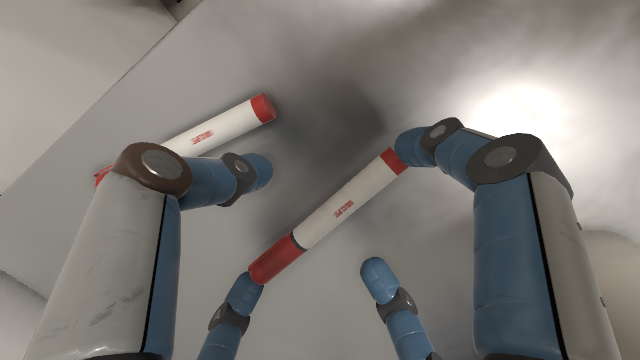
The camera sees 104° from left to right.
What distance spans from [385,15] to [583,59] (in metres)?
0.125

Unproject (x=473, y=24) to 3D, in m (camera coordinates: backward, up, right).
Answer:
(-0.145, 0.090, 0.089)

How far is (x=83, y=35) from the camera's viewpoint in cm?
47.1

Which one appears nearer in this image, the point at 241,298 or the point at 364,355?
the point at 241,298

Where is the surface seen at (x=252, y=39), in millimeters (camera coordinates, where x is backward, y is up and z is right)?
(-149, 84, -40)

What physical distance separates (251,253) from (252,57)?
0.503 feet

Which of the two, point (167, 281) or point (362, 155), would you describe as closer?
point (167, 281)

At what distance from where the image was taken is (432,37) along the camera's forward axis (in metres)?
0.148

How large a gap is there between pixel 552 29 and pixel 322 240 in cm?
20.3

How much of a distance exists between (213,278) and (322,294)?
102 mm

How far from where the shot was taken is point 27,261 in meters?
0.221

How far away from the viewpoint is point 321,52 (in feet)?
0.496

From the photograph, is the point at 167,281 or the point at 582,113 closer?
the point at 167,281

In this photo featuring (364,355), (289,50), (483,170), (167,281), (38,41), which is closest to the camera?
(167,281)

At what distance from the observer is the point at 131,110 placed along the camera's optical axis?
166 millimetres

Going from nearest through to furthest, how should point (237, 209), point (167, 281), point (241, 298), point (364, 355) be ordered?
point (167, 281)
point (241, 298)
point (237, 209)
point (364, 355)

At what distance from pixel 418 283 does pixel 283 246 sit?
138 mm

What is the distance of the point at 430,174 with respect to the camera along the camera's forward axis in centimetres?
18.4

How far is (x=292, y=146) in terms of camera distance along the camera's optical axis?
176 mm

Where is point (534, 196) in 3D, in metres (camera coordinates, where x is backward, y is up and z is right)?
(-0.063, -0.004, 0.054)

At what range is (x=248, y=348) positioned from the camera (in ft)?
0.885

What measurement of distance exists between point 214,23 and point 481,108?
0.572 ft

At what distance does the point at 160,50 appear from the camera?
0.497ft
